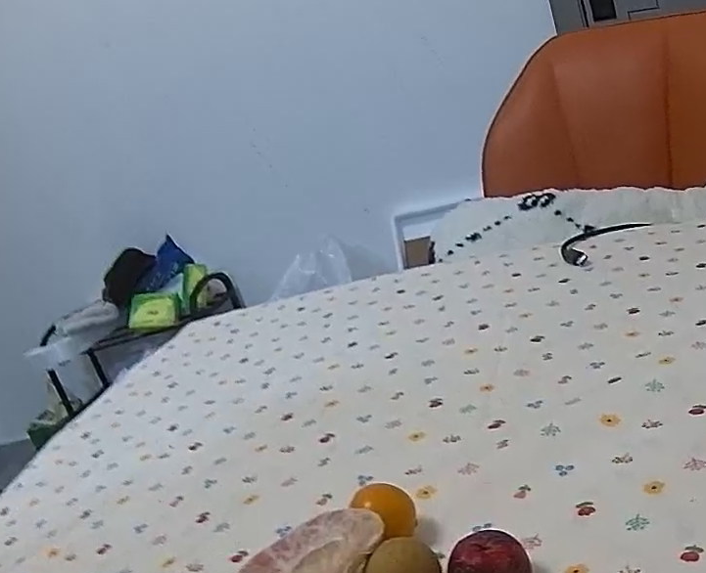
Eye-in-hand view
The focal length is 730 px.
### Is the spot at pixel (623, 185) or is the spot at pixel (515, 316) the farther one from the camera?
The spot at pixel (623, 185).

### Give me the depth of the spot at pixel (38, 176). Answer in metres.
2.14 metres.

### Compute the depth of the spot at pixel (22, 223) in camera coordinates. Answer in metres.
2.22 metres.

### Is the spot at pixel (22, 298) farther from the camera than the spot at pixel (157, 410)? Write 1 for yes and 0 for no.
1

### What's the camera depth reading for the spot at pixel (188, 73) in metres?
1.89 metres.

